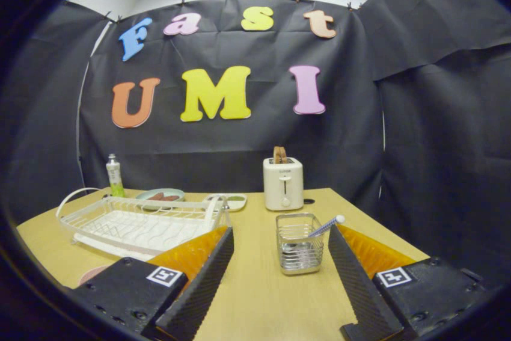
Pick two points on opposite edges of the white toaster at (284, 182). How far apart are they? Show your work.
True size ≈ 12.1 cm
Edge pixels: (264, 184), (303, 182)
Size in the image = sqrt((303 - 264)^2 + (184 - 182)^2) = 39 px
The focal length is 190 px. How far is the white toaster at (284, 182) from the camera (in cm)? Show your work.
Depth = focal length * true size / size in the image = 190 * 12.1 / 39 = 58.9 cm
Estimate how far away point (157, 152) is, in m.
0.794
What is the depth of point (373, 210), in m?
0.990
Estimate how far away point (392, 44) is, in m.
0.739
